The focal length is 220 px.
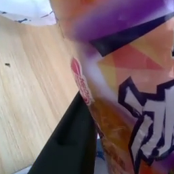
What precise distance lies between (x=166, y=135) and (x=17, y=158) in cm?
15.7

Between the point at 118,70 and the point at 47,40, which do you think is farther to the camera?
the point at 47,40

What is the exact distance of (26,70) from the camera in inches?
10.68

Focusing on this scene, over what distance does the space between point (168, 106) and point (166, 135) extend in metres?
0.01

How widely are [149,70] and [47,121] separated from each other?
0.20m

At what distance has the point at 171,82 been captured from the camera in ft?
0.20

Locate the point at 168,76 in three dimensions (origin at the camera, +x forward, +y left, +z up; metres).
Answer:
(0.060, -0.023, 0.003)

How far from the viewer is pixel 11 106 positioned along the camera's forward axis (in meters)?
0.22

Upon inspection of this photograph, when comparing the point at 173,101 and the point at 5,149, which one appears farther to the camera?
the point at 5,149

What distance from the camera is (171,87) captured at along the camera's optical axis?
0.06 meters

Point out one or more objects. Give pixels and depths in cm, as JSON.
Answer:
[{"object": "bottle", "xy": [154, 81], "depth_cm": 6.2}]

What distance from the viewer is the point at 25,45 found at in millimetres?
295

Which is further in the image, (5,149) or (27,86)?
(27,86)

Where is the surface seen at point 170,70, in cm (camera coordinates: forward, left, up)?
(5.9, -2.4, 0.5)

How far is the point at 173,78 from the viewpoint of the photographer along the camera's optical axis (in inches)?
2.38

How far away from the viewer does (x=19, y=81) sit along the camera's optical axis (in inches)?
9.86

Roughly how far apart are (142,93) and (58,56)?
30.1cm

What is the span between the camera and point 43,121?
246 millimetres
